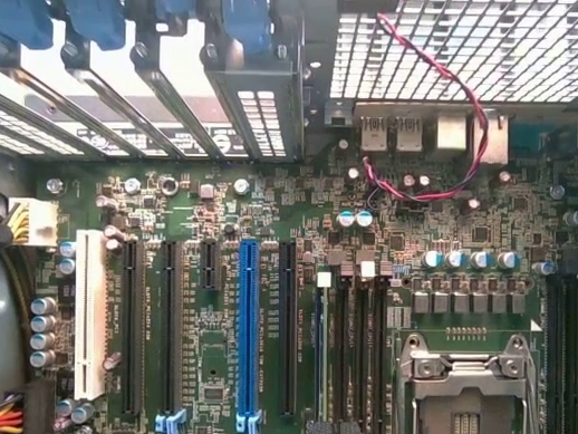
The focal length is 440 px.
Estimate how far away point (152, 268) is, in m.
0.237
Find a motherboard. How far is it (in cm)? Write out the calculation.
Position in the image: (237, 305)
Endpoints: (33, 340), (552, 312)
Size in pixels = √((552 - 33)² + (340 - 312)²) = 520 px
Real size ≈ 27.7 cm
Depth = focal length · real size / size in pixels = 440 · 27.7 / 520 = 23.4 cm
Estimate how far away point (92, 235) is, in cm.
22.3
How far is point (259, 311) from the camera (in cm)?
23.7
